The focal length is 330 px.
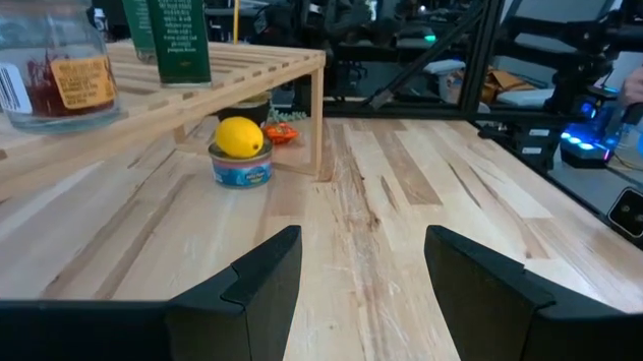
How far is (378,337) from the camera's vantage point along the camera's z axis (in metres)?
0.250

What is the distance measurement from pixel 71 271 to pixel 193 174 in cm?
19.7

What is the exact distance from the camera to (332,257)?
0.327 meters

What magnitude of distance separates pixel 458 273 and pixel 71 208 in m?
0.449

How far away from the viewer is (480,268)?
7.1cm

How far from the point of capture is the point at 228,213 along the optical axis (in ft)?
1.280

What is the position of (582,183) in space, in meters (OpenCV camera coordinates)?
(1.424, 0.017, 1.762)

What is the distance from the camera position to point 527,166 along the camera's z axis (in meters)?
0.529

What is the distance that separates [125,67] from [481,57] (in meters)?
0.647

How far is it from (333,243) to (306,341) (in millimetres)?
117

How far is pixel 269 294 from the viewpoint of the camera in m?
0.070

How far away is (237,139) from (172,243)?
143 millimetres

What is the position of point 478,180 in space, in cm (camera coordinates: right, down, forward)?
(23.1, 0.0, 48.0)

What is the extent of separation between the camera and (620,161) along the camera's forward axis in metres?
2.046

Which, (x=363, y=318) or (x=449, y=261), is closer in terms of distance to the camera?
(x=449, y=261)

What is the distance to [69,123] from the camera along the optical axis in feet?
0.458

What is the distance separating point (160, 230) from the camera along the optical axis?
0.357 metres

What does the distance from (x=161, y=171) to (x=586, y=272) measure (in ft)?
1.729

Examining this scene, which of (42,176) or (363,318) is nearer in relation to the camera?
(42,176)

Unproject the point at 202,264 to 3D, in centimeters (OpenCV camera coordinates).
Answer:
(-11.3, 8.1, 31.4)

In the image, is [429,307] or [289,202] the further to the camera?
[289,202]

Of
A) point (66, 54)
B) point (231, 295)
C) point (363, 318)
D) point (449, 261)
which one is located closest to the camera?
point (231, 295)

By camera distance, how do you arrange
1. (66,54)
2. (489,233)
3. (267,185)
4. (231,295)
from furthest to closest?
(267,185), (489,233), (66,54), (231,295)
